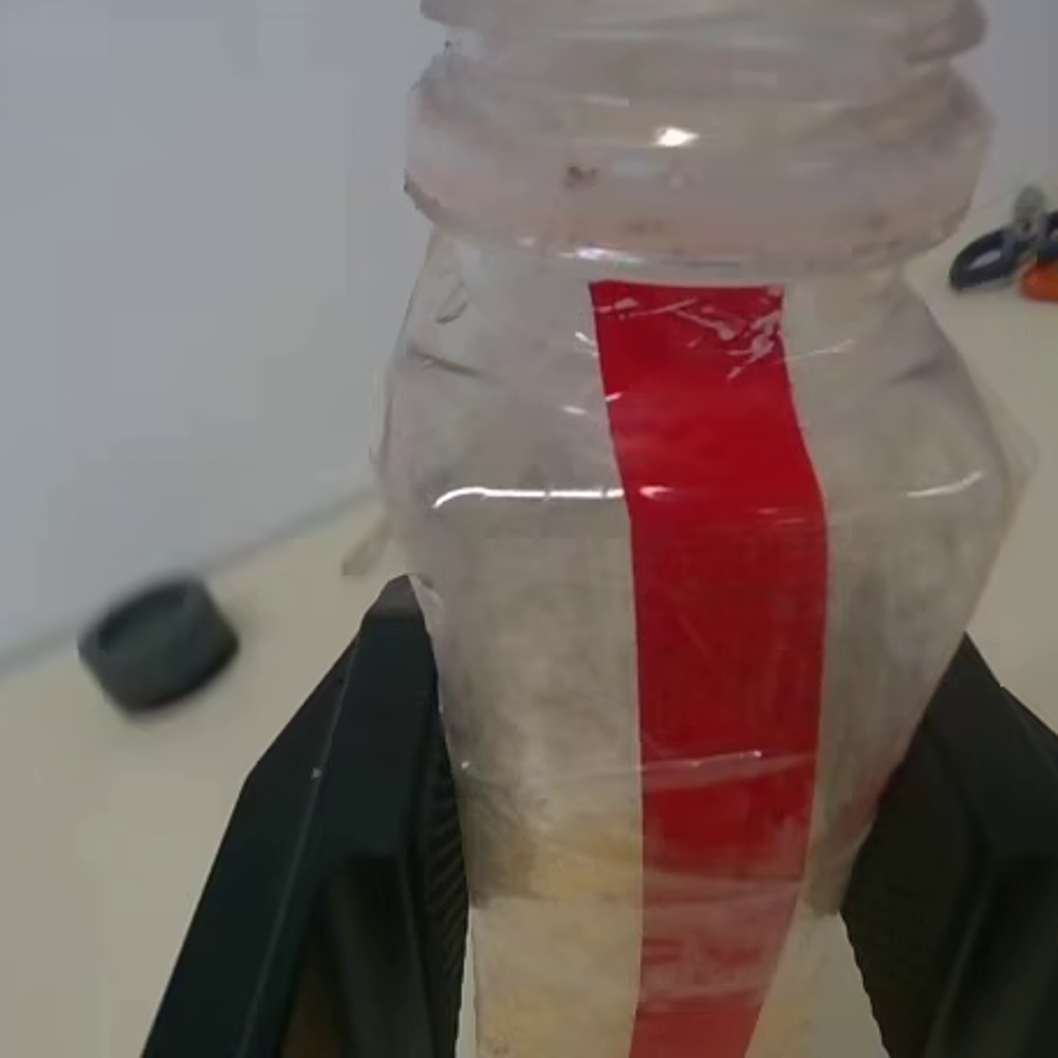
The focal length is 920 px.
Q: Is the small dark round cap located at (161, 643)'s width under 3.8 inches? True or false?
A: true
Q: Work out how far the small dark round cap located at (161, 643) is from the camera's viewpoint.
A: 15.3 inches
